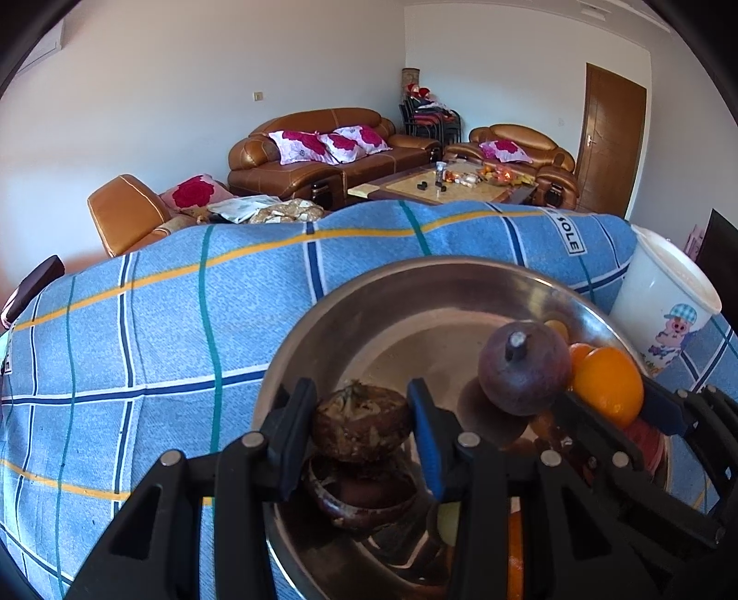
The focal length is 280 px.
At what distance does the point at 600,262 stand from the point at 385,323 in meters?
0.232

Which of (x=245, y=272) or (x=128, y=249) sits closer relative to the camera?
(x=245, y=272)

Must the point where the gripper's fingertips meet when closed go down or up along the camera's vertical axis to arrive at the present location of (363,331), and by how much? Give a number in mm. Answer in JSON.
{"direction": "up", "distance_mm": 26}

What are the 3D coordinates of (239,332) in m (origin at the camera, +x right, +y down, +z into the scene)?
(-0.078, 0.011, 0.170)

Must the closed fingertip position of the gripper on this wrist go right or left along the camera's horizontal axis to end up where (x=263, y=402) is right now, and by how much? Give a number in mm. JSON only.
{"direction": "left", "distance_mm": 40}

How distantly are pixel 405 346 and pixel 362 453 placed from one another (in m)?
0.092

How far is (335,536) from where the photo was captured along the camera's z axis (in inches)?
3.50

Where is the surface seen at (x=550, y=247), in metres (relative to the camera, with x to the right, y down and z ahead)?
(0.160, -0.058, 0.194)

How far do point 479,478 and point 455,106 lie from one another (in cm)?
435.5

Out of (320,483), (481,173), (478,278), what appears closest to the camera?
(320,483)

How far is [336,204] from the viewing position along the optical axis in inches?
76.25

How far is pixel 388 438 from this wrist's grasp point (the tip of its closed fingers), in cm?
4.0

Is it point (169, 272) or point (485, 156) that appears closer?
point (169, 272)

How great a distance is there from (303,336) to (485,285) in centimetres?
12.7

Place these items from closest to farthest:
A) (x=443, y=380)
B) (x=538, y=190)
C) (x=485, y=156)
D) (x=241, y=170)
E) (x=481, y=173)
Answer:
(x=443, y=380), (x=481, y=173), (x=241, y=170), (x=538, y=190), (x=485, y=156)

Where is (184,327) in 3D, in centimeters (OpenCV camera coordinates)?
(-11.8, 0.8, 16.3)

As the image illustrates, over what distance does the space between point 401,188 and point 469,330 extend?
136.4cm

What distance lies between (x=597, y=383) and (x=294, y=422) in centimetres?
12.4

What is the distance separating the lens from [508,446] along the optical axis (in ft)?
0.417

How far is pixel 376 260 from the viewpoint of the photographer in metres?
0.180

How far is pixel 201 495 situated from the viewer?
61 millimetres

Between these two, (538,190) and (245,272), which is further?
(538,190)

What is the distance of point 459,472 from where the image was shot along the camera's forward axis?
6.7 centimetres

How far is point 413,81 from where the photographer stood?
3034 mm

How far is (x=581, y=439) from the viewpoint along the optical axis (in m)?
0.075

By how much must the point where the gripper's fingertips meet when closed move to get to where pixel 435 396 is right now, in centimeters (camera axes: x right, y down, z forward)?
(4.3, 1.1, 2.1)

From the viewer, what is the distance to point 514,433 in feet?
0.433
